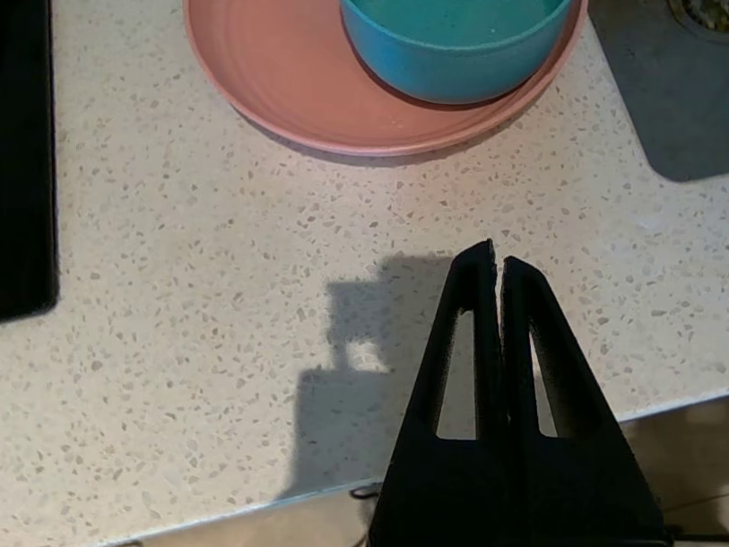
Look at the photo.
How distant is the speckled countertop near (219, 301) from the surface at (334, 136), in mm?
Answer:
96
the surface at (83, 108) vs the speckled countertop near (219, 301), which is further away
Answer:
surface at (83, 108)
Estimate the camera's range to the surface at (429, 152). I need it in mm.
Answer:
289
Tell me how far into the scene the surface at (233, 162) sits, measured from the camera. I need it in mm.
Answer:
303
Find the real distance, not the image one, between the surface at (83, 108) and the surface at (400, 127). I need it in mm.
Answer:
167
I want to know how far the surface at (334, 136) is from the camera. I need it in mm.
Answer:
289
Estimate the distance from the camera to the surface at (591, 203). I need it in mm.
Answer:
268
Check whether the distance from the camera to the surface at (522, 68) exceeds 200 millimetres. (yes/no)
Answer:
yes
